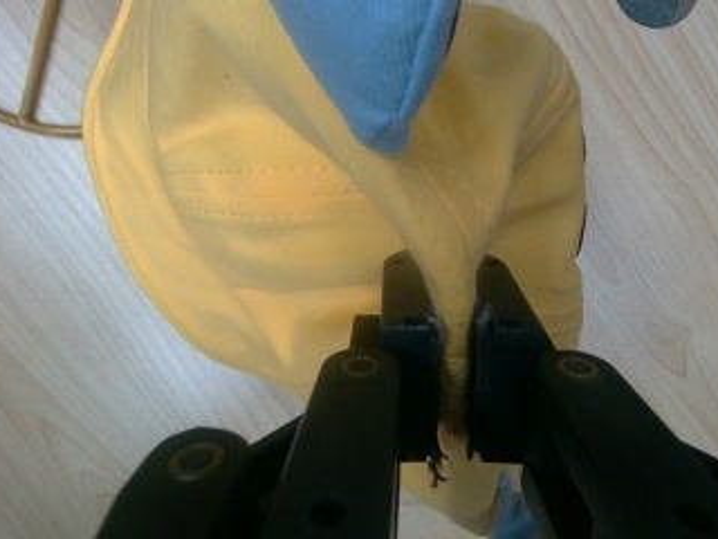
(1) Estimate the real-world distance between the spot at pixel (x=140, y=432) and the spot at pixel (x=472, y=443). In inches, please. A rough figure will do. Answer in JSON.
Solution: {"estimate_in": 9}
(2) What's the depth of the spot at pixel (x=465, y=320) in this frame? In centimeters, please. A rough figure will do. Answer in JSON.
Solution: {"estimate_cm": 8}
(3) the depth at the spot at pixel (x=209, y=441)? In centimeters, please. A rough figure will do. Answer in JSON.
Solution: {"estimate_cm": 6}
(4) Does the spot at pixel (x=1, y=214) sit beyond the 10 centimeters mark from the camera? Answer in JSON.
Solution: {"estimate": true}
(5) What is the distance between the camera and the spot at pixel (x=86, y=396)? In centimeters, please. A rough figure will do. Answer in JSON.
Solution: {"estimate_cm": 25}
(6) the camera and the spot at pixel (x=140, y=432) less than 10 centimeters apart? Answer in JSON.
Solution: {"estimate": false}
